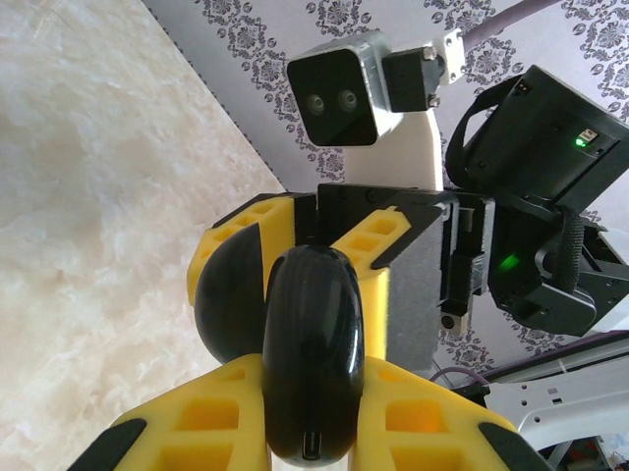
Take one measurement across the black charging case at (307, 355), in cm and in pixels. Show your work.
Actual size ≈ 1.9 cm
Edges: (262, 355), (364, 355)
Size in pixels = 364 - 262 = 102 px
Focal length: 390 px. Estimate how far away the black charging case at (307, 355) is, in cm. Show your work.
Depth = focal length × actual size / size in pixels = 390 × 1.9 / 102 = 7.3 cm
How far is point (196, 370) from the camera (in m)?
0.33
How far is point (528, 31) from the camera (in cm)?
50.8
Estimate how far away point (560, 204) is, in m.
0.20
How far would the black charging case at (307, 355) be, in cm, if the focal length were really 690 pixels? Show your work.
Depth = focal length × actual size / size in pixels = 690 × 1.9 / 102 = 12.9 cm
